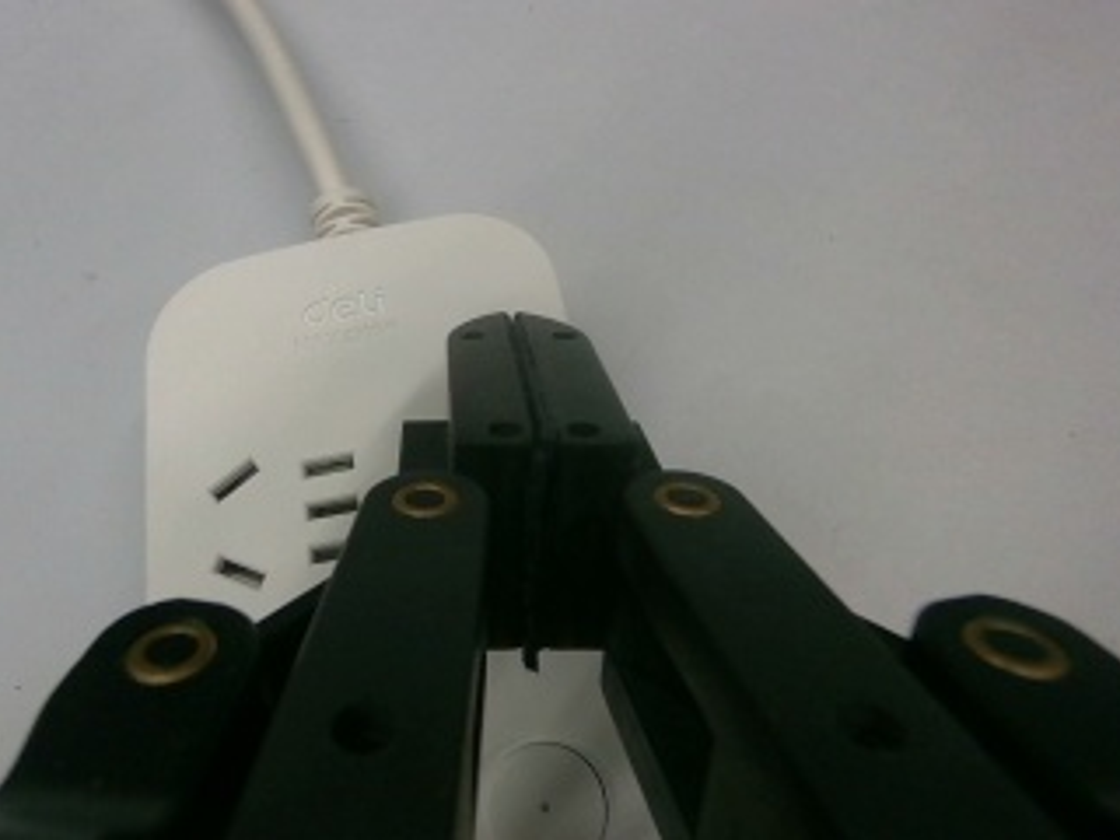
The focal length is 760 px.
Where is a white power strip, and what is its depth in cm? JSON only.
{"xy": [295, 404], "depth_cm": 12.0}
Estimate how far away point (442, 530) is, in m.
0.07
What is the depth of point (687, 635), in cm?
6.4
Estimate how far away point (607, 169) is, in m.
0.16
